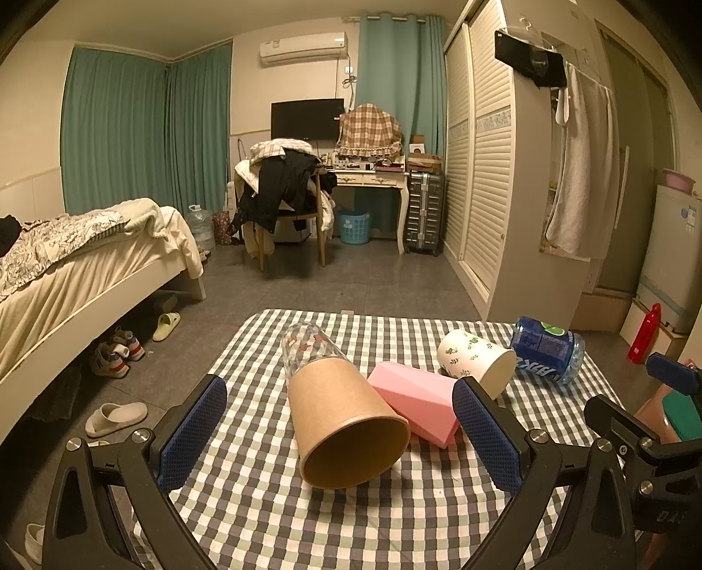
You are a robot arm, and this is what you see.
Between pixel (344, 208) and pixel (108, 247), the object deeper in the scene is pixel (344, 208).
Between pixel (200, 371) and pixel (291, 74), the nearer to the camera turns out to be pixel (200, 371).
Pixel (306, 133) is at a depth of 8 ft.
